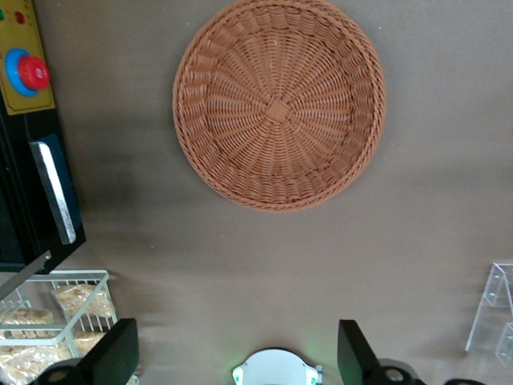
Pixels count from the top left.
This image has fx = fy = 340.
The basket near (278, 103): does the gripper go up or down in its camera picture to point straight at it? Up.
how much do we shift the wrist sideways to center the fingers on the basket near (278, 103) Right by 34 millimetres.
fingertips to the basket near (278, 103), forward component along the approach axis only? Around 375 millimetres.
